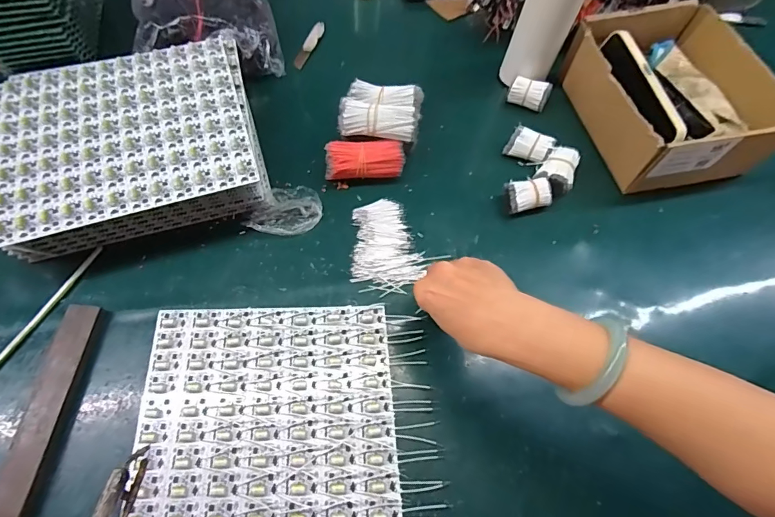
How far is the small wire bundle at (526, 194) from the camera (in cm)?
48.3
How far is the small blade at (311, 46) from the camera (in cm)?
63.2
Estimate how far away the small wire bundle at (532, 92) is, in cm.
55.1
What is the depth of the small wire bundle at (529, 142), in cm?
51.7
